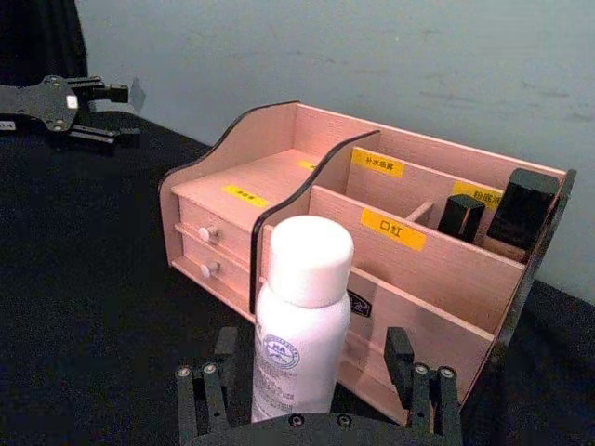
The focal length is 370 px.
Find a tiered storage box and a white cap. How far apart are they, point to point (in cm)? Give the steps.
Tiered storage box: at (214, 177), depth ≈ 34.7 cm
White cap: at (310, 263), depth ≈ 14.0 cm
Offset in the image plane ≈ 10.2 cm
Depth offset = 34.7 − 14.0 = 20.7 cm
Distance = √(offset in the image plane² + depth offset²) = √(10.2² + 20.7²) = 23.1 cm
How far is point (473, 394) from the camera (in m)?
0.183
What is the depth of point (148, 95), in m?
0.765
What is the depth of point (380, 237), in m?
0.271
